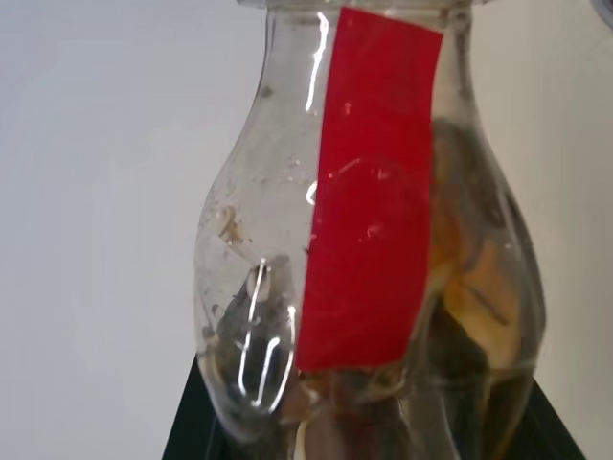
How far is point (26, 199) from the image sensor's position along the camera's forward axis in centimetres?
35.3

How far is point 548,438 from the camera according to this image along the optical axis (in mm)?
63

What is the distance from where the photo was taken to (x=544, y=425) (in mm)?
65

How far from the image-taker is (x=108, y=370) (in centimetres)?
36.0

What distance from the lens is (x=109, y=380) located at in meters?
0.360
